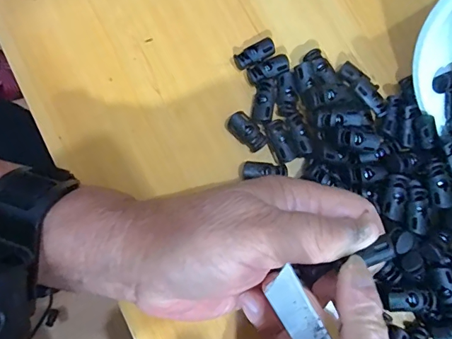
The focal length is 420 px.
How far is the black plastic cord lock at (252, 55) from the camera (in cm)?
27.7
